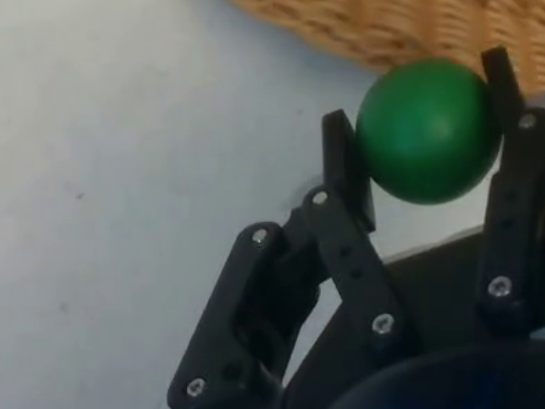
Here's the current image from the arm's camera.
distance from camera to the ball seen at (x=425, y=130) in cm? -> about 19.7 cm
Distance of the spot at pixel (x=80, y=314) from the lens in cm? -> about 43.8 cm
Depth of the spot at pixel (x=237, y=182) from the viewer in cm? -> about 40.1 cm
Find the depth of the spot at pixel (x=117, y=24). Answer in cm. -> about 36.5 cm
between the spot at pixel (x=541, y=70) and the spot at pixel (x=66, y=265) which is further from camera -> the spot at pixel (x=66, y=265)
What distance separates the spot at pixel (x=75, y=130) from the camera in cm? -> about 38.8 cm
At what distance from the camera does the spot at pixel (x=152, y=338) appear in cm? -> about 44.6 cm
